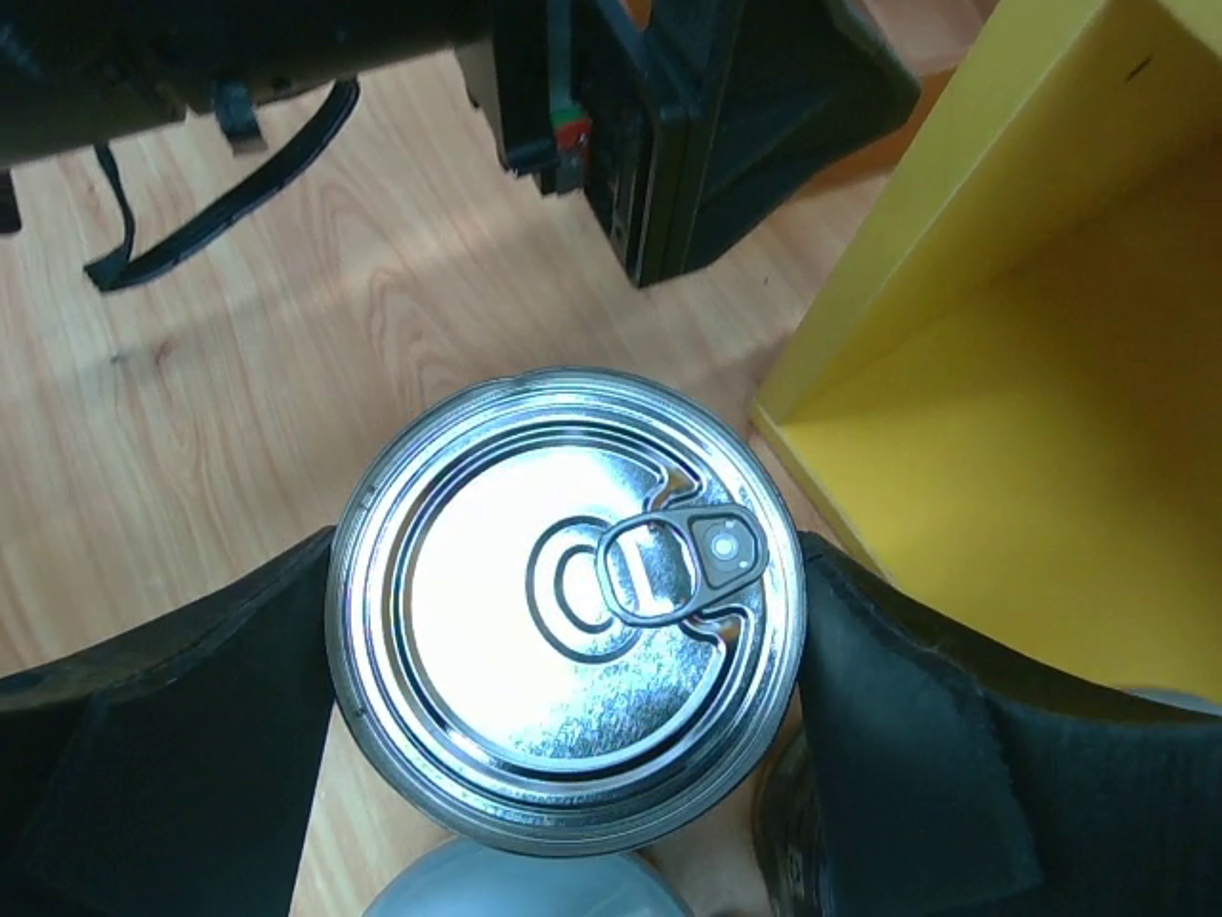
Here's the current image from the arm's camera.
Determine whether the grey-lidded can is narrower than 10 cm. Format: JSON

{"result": true}

